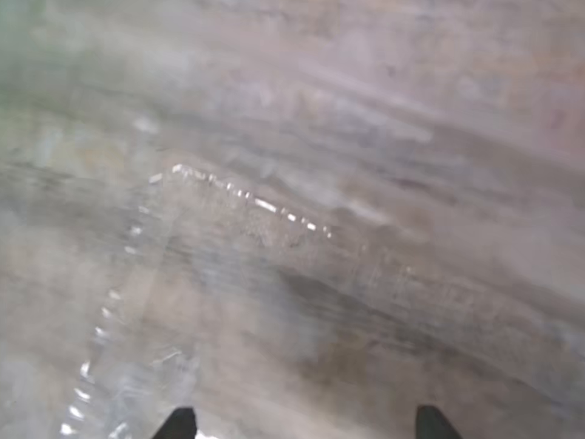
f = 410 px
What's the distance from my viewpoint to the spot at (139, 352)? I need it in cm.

13 cm

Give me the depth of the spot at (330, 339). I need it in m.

0.11 m

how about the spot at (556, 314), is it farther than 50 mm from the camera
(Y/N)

Y

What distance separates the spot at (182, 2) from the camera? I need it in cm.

12 cm

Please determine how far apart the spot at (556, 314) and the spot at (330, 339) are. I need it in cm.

6 cm

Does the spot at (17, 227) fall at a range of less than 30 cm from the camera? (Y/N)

Y

